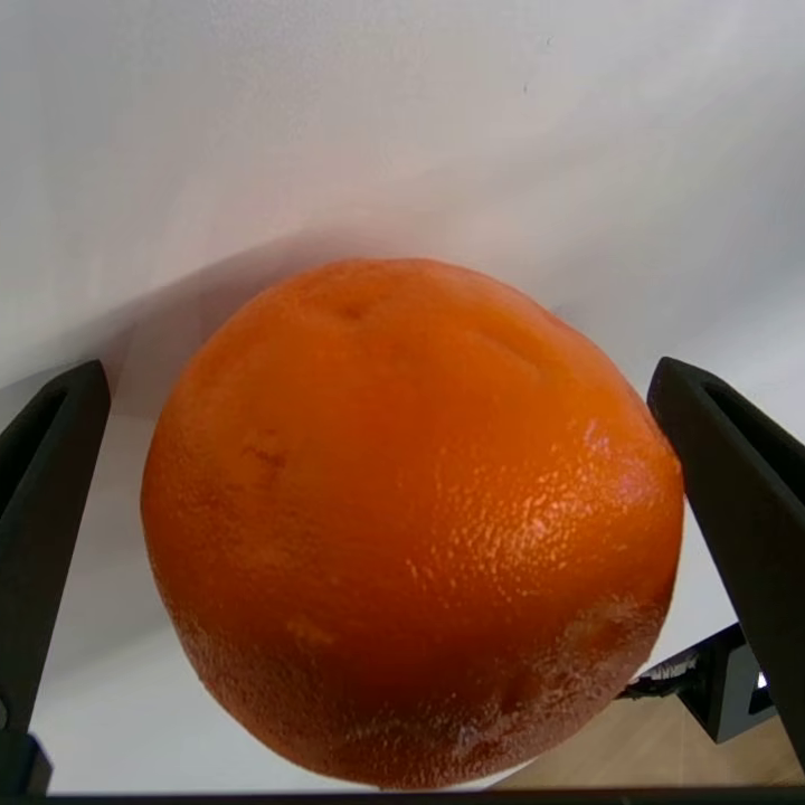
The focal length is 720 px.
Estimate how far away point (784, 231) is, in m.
0.161
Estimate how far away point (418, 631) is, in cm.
7.7
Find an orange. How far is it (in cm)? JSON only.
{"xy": [409, 501], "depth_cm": 7.8}
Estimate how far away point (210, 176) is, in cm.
11.3
